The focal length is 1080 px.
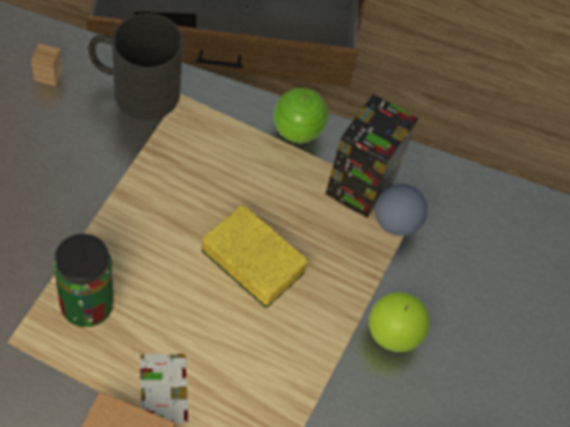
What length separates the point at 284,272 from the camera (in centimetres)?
129.5

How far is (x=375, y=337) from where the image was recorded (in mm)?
1269

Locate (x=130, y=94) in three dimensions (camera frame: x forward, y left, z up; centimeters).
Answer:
(138.6, 20.0, 15.4)

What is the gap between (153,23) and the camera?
1394 millimetres

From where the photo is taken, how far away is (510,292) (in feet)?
4.451

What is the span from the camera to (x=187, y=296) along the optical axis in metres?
1.300

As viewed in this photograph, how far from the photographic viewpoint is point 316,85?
8.527ft

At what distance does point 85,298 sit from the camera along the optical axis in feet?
3.912

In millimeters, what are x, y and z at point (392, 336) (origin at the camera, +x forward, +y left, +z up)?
(1250, -123, -142)

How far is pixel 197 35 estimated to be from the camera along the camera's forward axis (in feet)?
8.126

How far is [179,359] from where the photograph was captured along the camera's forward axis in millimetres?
1256

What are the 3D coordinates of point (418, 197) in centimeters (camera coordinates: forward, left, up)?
(133.9, -16.3, 2.0)
